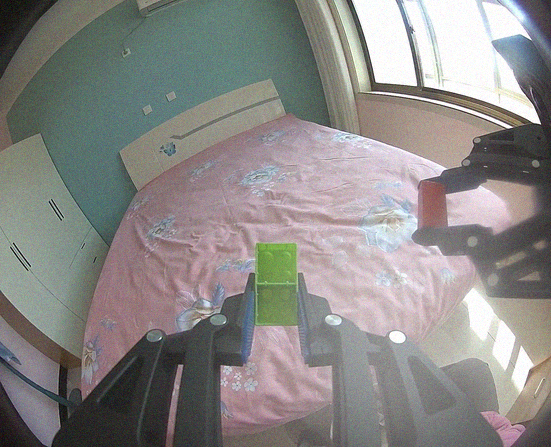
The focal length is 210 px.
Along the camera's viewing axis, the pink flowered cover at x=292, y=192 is 34.0 inches out.
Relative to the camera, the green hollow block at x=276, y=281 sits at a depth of 4.2 inches.
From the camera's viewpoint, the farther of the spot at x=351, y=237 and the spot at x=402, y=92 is the spot at x=402, y=92.
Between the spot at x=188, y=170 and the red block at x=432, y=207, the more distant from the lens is the spot at x=188, y=170.
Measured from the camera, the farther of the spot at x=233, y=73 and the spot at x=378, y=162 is the spot at x=233, y=73.
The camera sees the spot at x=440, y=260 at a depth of 17.0 inches.
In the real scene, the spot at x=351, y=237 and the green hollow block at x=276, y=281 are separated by 20.9 inches, point to point.
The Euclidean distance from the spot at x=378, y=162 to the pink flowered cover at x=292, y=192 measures 16.8 inches.
